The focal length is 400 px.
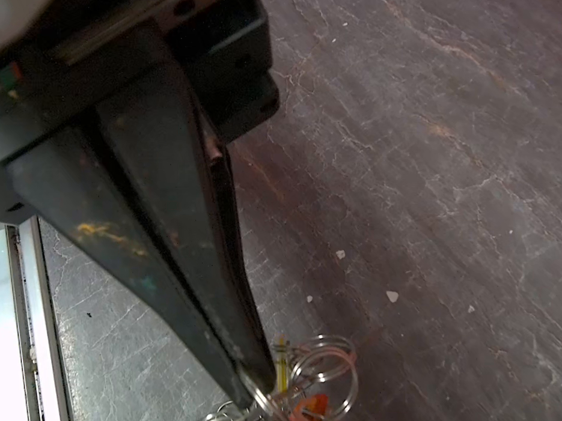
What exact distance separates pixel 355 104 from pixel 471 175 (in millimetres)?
121

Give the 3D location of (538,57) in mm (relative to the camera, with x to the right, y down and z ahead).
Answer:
(277, -154, 453)

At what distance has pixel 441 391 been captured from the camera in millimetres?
278

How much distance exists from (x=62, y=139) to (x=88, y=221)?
0.72 inches

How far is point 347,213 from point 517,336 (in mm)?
149

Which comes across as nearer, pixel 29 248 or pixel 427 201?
pixel 29 248

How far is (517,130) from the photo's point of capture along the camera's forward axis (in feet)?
1.31

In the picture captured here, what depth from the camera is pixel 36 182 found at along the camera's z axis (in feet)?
0.30

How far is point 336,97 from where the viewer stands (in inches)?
15.70

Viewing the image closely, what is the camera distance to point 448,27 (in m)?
0.46

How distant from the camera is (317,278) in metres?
0.31

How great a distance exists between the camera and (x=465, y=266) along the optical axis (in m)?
0.32

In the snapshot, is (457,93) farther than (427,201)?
Yes

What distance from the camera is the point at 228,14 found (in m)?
0.11

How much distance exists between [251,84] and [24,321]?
0.25m

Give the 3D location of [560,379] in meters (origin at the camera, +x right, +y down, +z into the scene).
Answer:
(0.196, 0.112, 0.289)

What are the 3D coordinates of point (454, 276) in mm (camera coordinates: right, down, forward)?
(134, 48, 319)

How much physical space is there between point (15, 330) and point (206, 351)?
0.787ft

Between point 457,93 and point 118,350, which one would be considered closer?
point 118,350

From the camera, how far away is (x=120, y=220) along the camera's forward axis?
92 mm

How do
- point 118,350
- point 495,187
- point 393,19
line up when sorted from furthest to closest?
point 393,19, point 495,187, point 118,350

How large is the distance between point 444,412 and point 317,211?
0.532 ft

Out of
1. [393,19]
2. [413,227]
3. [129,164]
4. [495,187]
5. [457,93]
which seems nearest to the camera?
[129,164]
